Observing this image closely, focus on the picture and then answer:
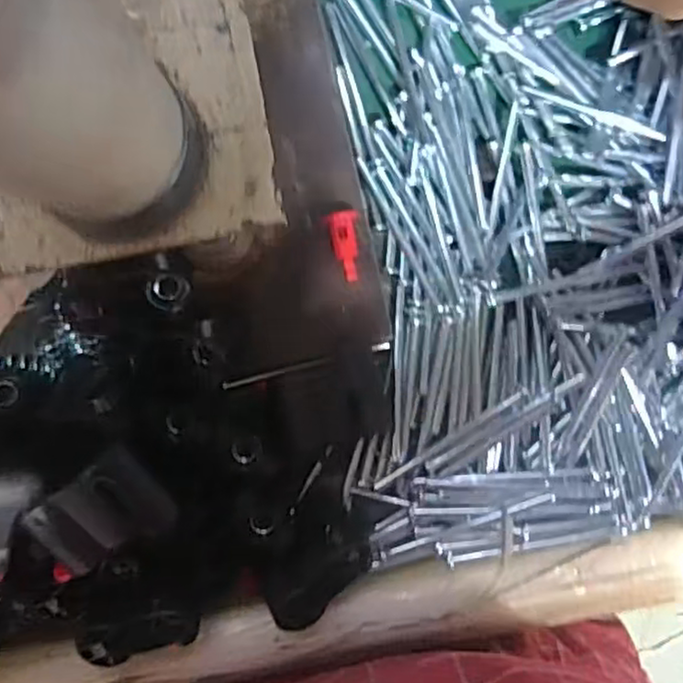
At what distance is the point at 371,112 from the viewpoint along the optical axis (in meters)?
0.401

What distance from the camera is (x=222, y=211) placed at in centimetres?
19.9

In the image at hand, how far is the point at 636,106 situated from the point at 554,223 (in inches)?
3.05

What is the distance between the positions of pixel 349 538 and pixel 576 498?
13.2 cm

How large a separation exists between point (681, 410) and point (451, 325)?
139mm

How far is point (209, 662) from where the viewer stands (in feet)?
1.230

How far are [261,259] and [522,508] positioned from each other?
201 millimetres

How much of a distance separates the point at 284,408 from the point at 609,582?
0.663 ft

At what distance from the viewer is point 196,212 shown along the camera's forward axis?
7.81 inches

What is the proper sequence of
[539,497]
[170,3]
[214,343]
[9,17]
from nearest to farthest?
[9,17]
[170,3]
[214,343]
[539,497]

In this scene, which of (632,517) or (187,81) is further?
(632,517)

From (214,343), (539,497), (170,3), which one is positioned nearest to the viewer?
(170,3)

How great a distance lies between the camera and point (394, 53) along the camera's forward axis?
1.311 feet

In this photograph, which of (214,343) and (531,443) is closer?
(214,343)

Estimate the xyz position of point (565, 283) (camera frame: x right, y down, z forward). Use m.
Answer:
(0.128, -0.033, 0.392)

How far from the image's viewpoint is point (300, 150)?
397 mm

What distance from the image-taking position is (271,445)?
1.246 feet

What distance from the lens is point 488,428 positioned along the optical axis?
39.0 cm

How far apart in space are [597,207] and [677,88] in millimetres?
75

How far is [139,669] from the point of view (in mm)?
373

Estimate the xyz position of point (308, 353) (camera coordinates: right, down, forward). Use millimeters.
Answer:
(-18, 7, 388)

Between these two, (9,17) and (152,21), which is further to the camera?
(152,21)

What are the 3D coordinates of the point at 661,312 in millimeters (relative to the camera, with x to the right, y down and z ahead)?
(179, -16, 383)
